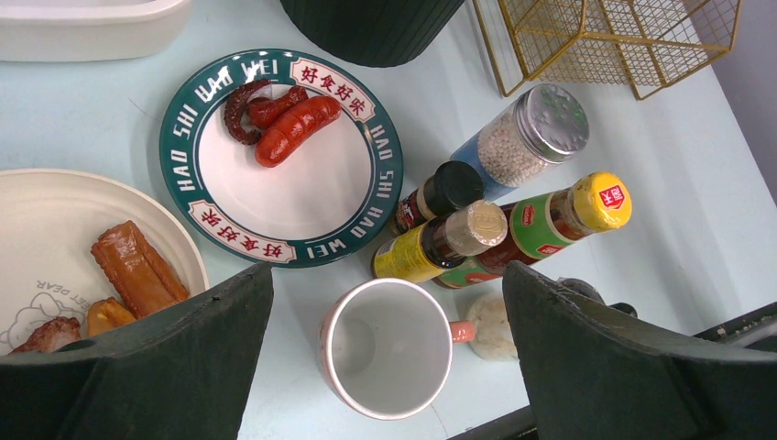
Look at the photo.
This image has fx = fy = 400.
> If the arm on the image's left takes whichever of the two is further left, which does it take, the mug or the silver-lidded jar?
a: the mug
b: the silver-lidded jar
a: the mug
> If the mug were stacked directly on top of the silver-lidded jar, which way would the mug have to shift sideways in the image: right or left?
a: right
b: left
a: right
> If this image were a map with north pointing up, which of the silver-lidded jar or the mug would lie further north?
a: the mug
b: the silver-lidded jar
b: the silver-lidded jar
